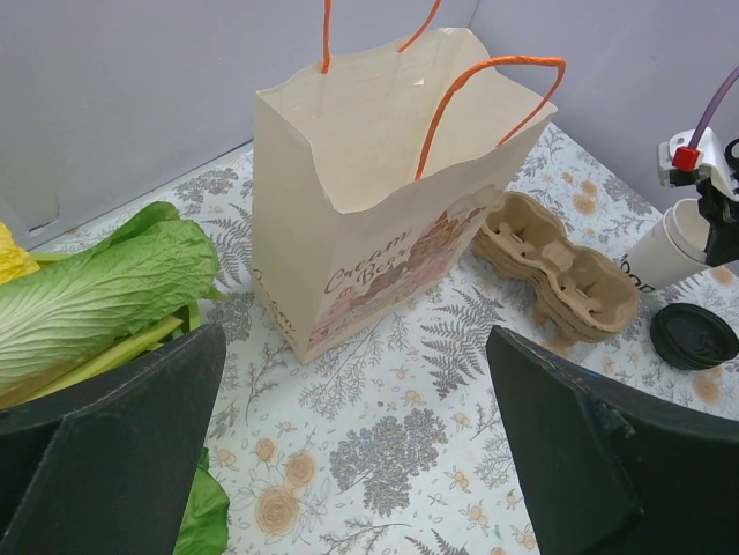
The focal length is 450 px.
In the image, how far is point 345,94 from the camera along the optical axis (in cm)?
35.7

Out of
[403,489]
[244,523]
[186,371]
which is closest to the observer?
[186,371]

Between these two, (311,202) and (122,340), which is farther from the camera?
(122,340)

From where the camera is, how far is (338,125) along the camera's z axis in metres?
0.378

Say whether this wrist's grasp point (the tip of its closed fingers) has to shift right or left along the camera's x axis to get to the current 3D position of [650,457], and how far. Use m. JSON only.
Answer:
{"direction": "right", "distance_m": 0.045}

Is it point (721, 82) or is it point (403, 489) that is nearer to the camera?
point (403, 489)

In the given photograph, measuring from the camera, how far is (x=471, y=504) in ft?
1.502

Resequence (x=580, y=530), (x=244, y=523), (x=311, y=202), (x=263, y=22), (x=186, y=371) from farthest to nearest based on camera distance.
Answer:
(x=263, y=22), (x=244, y=523), (x=311, y=202), (x=186, y=371), (x=580, y=530)

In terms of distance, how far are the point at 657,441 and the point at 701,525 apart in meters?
0.011

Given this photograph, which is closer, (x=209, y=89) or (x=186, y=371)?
(x=186, y=371)

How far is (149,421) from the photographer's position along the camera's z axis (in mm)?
98

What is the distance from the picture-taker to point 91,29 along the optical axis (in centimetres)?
38.6

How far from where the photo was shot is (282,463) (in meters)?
0.439

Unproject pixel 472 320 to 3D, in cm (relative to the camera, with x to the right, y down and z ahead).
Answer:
(13.9, 4.8, 56.1)

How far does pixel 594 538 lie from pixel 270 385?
0.416 m

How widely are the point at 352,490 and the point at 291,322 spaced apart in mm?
176

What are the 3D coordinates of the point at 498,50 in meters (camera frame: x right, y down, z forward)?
(0.254, -0.427, 0.829)

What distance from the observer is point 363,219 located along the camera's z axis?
0.914ft

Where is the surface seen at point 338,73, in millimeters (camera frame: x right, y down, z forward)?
(-16, -156, 338)

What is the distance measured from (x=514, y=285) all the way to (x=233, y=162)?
1.332ft

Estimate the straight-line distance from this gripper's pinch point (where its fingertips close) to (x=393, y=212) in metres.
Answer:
0.165

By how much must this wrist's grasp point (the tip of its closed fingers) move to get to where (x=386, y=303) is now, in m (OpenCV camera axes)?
(0.029, 0.005, 0.339)

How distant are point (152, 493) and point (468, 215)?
1.208 feet

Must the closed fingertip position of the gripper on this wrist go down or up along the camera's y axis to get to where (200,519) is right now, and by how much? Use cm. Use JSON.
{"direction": "down", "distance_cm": 12.9}

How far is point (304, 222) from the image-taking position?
30.7 cm

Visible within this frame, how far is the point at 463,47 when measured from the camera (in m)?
0.385

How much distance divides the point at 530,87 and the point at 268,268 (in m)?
0.655
